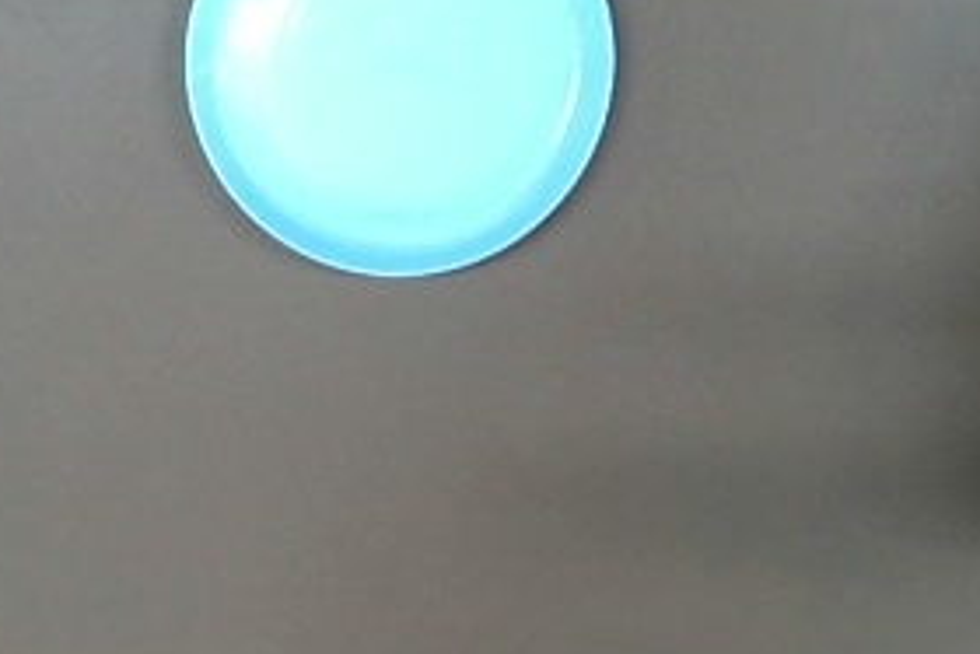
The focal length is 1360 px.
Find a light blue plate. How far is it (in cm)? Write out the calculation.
Pixel: (397, 36)
Edge pixels: (187, 59), (614, 59)
Size in pixels = 614 - 187 = 427 px
Physical size ≈ 18.5 cm
Depth = focal length × physical size / size in pixels = 1360 × 18.5 / 427 = 58.9 cm
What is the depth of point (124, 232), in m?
0.622
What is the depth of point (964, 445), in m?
0.614
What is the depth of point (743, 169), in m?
0.602
